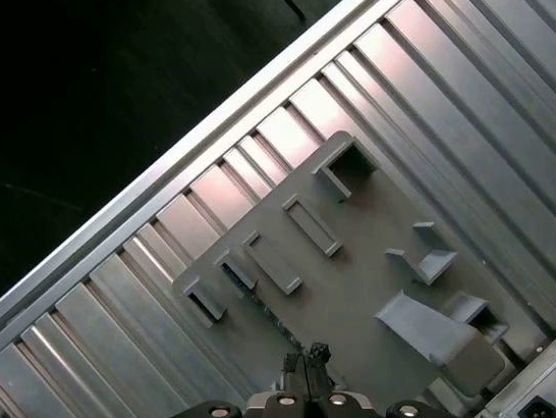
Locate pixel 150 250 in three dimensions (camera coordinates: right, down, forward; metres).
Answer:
(-0.114, 0.037, 0.359)

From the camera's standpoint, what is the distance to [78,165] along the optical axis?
1.170 m

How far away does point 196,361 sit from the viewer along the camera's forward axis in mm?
355

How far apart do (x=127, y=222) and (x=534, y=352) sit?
0.381 metres

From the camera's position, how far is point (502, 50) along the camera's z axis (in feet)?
1.211

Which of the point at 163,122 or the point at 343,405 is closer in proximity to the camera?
the point at 343,405

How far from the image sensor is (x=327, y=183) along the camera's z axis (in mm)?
337

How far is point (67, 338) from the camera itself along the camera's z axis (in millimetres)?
355

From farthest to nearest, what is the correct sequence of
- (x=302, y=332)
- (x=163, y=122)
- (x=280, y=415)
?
(x=163, y=122)
(x=302, y=332)
(x=280, y=415)

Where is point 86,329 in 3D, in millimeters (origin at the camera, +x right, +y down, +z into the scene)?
(-169, 107, 355)

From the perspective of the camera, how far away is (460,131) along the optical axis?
36.6cm

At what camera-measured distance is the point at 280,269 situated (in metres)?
0.343

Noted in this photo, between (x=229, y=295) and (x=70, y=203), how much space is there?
3.251 ft

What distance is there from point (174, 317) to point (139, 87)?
996 mm

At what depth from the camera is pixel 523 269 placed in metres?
0.363

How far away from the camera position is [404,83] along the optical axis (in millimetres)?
367

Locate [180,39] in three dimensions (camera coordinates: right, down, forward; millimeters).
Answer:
(-290, -506, 1192)

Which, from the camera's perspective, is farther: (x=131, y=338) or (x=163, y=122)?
(x=163, y=122)

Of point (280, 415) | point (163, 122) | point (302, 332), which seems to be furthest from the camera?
point (163, 122)

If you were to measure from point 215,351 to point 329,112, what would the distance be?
235 mm

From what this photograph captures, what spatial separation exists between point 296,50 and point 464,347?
0.278 metres

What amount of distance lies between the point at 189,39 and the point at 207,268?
1.029 metres
